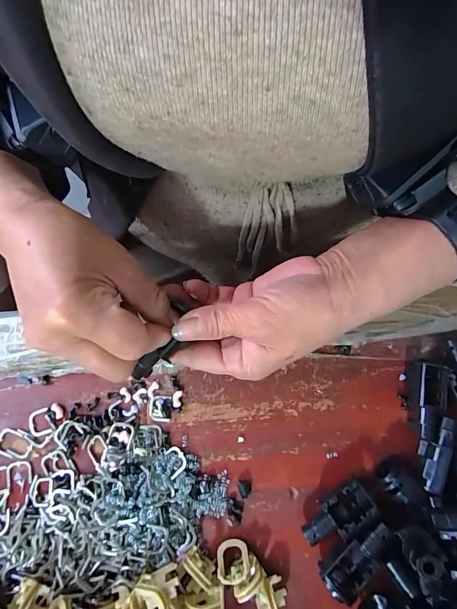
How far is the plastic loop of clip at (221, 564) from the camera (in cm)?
22.0
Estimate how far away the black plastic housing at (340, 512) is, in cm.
21.9
